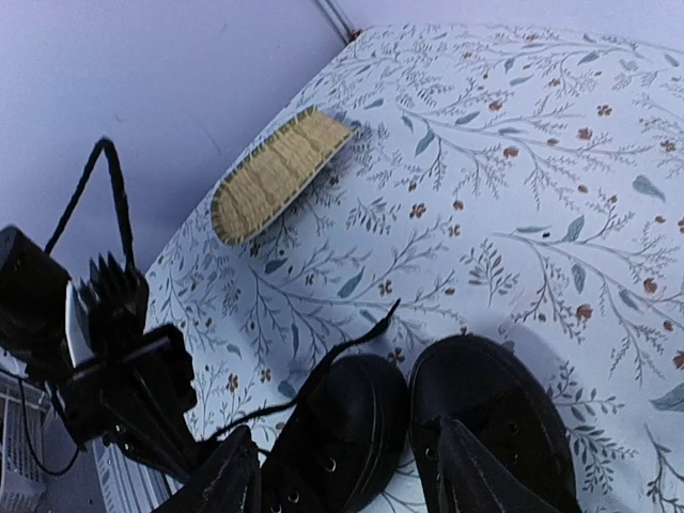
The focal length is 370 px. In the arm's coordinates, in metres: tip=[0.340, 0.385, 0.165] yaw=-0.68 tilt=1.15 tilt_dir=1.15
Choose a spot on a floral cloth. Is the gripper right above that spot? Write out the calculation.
Floral cloth: at (502, 195)
Spot straight below the gripper: (471, 457)
Error right in the image ~ 0.068 m
Error up in the image ~ 0.197 m
Image right, in the arm's axes = (cos(yaw), sin(yaw)) = (cos(-0.68), sin(-0.68)) = (0.778, -0.629)
Image up, in the arm's axes = (-sin(yaw), cos(yaw)) = (0.629, 0.778)
Move = error right * image right + error up * image up = 0.068 * (0.778, -0.629) + 0.197 * (0.629, 0.778) = (0.177, 0.110) m
Target = tip + move = (0.340, 0.385) + (0.177, 0.110) = (0.517, 0.495) m
Length of the move = sqrt(0.177**2 + 0.110**2) = 0.208 m
Lined up (within 0.02 m)? 0.208 >= 0.02, so no
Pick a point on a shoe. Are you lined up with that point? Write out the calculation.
Shoe: at (478, 462)
Spot straight below the gripper: (471, 457)
Error right in the image ~ 0.037 m
Error up in the image ~ -0.010 m
Image right, in the arm's axes = (cos(yaw), sin(yaw)) = (cos(-0.68), sin(-0.68)) = (0.778, -0.629)
Image up, in the arm's axes = (-sin(yaw), cos(yaw)) = (0.629, 0.778)
Move = error right * image right + error up * image up = 0.037 * (0.778, -0.629) + (-0.010) * (0.629, 0.778) = (0.022, -0.031) m
Target = tip + move = (0.340, 0.385) + (0.022, -0.031) = (0.362, 0.354) m
Length of the move = sqrt(0.022**2 + (-0.031)**2) = 0.038 m
Lined up (within 0.02 m)? 0.038 >= 0.02, so no
